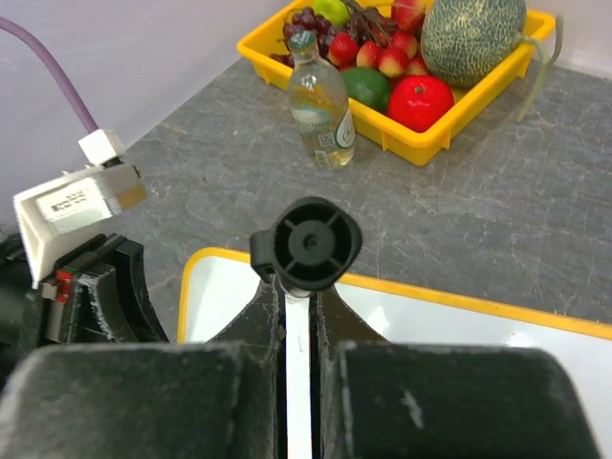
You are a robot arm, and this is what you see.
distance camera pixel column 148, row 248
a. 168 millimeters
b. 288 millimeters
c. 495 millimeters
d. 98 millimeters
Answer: c
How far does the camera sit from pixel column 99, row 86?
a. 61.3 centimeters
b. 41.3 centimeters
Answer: a
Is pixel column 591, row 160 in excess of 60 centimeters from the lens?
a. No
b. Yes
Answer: a
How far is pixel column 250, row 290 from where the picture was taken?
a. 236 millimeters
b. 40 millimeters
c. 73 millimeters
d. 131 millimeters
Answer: a
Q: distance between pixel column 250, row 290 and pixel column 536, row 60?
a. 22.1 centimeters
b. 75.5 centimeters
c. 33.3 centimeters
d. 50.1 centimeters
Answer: d
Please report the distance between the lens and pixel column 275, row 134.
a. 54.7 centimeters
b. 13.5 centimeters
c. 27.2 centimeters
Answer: a
